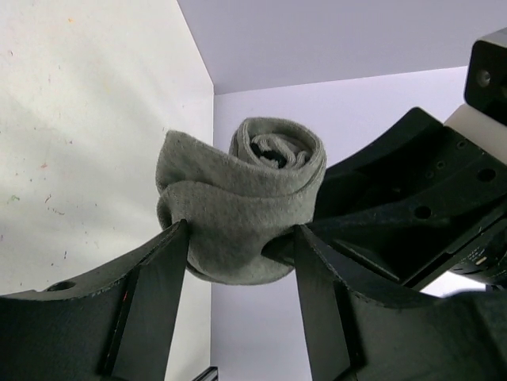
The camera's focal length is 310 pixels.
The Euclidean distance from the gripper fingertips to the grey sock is 2.7 centimeters.
